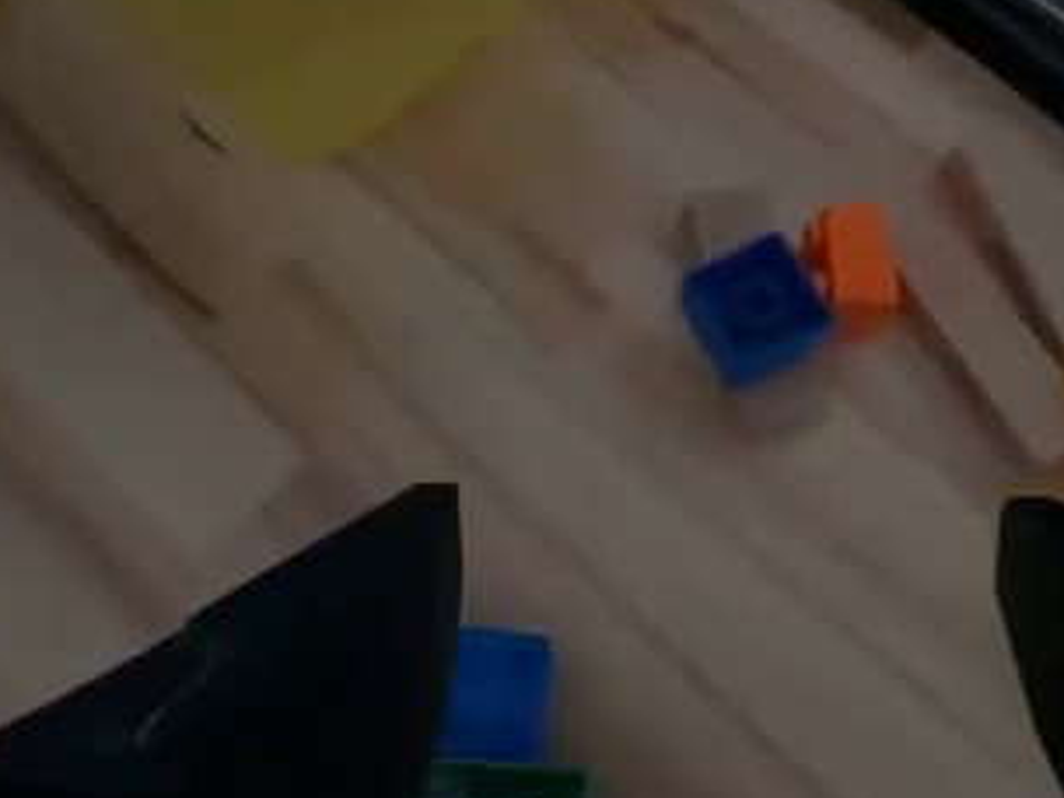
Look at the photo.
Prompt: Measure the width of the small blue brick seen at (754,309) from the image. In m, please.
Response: Around 0.035 m across.

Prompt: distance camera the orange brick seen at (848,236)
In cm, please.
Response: The camera is 33.3 cm from the orange brick seen at (848,236).

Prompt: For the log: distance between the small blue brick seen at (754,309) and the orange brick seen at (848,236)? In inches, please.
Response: Approximately 1.5 in.

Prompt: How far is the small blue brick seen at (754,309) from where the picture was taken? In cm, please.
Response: 31.8 cm.

